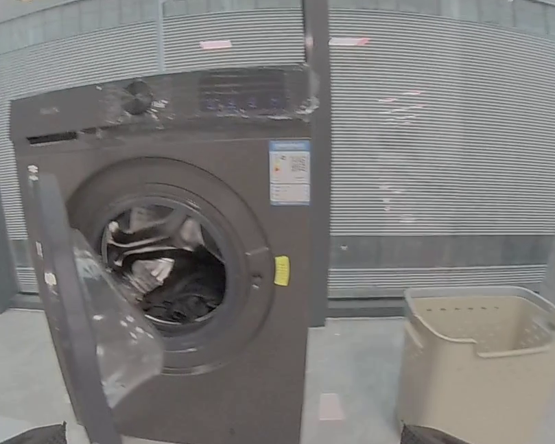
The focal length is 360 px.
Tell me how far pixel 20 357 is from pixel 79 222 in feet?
2.747

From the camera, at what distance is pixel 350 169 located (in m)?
1.346

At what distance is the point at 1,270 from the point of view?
4.463 ft

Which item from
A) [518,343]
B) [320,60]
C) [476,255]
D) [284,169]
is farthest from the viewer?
[476,255]

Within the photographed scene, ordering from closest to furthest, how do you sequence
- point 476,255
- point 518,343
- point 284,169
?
point 284,169
point 518,343
point 476,255

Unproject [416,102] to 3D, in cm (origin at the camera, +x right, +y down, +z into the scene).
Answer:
(52.0, -44.5, 128.6)

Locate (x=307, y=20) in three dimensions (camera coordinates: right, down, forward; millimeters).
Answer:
(115, -676, 1132)

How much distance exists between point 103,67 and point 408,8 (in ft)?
3.861

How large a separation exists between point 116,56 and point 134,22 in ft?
0.498

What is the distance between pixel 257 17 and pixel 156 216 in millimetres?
859

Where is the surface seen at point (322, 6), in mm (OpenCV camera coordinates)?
(166, -720, 1112)

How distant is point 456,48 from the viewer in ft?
4.043

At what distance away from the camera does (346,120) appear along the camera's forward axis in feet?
4.261

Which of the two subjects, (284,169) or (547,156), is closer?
(284,169)

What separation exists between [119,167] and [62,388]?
0.779 metres

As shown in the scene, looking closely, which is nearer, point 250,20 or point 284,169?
point 284,169

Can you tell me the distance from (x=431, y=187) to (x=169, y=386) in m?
1.181

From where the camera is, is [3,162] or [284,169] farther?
[3,162]

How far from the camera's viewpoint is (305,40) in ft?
3.848

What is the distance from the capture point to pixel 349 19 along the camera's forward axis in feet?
3.940

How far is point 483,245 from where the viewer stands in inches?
56.82

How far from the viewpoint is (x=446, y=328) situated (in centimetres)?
88.5

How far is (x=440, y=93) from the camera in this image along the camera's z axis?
127.8 centimetres
